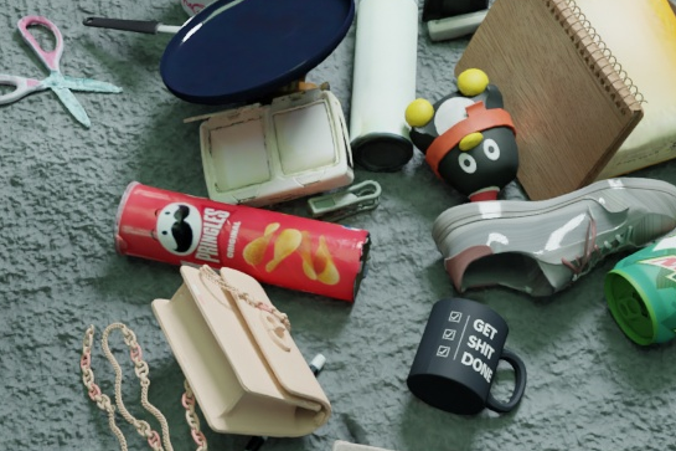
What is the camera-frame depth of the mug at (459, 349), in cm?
100.4
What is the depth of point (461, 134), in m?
1.060
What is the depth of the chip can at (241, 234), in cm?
106.6
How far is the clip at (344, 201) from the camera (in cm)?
111.6
